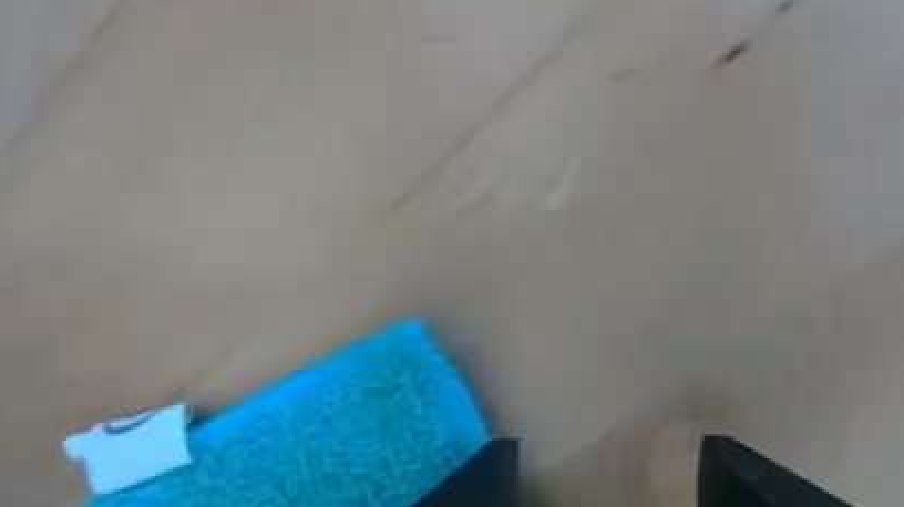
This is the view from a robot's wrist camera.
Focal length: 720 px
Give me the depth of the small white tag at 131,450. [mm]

123

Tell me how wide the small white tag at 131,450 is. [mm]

12

